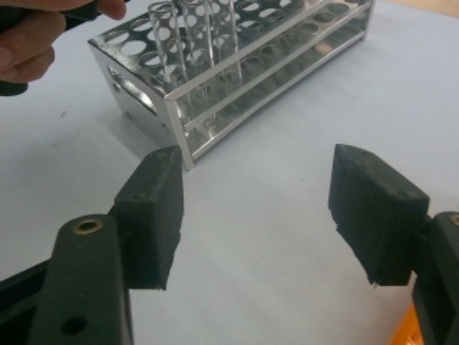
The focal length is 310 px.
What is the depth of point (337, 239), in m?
0.199
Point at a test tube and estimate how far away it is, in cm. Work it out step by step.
Position in the image: (172, 63)
Opposite edges: (157, 47), (181, 42)
Size in pixels = √((181 − 157)² + (47 − 42)²) = 25 px
Physical size ≈ 1.5 cm
Distance from the camera = focal length × physical size / size in pixels = 310 × 1.5 / 25 = 18.6 cm
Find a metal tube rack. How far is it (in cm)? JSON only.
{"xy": [319, 22], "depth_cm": 27.6}
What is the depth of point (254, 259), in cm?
19.6
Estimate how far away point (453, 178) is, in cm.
21.8
